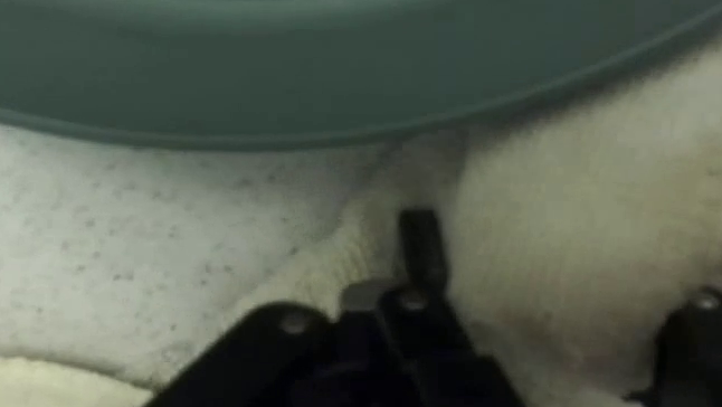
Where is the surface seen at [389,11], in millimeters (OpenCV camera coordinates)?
(5, -31, 132)

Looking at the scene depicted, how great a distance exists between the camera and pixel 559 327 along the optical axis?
135mm

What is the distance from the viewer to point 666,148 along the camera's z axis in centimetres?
12.9

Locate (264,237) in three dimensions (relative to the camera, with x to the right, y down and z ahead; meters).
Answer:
(-0.021, 0.007, 0.176)

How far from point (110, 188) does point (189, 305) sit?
3.3cm

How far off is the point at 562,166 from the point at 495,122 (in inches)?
0.54

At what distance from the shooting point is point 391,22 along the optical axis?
13.2 centimetres

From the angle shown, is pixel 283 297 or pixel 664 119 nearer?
pixel 664 119

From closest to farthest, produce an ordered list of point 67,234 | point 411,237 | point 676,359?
point 676,359
point 411,237
point 67,234

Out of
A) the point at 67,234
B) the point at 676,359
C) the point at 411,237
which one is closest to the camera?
the point at 676,359

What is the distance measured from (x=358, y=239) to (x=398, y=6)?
5.0cm

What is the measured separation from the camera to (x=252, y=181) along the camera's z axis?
6.66 inches

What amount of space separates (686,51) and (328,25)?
0.06 meters

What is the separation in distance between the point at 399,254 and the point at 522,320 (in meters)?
0.03

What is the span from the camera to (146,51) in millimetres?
131

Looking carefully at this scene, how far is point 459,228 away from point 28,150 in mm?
88

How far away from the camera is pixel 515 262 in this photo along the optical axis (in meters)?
0.14

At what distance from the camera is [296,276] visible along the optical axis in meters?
0.17

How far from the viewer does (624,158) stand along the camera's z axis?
131 mm

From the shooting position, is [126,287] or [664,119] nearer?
[664,119]

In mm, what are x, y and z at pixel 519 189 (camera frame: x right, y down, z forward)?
(26, -2, 136)

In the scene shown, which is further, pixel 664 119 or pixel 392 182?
pixel 392 182

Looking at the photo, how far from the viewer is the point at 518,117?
0.450 ft
